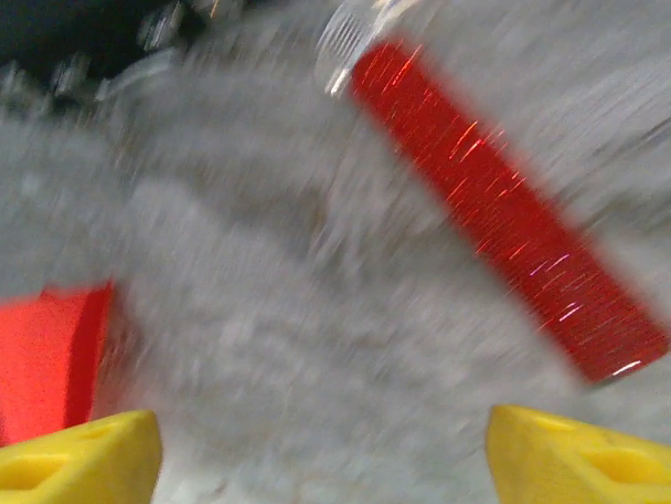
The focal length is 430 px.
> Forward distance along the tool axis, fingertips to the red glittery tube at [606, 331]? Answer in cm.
6.2 centimetres
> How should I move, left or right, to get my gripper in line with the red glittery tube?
right
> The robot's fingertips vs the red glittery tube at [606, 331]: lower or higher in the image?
lower
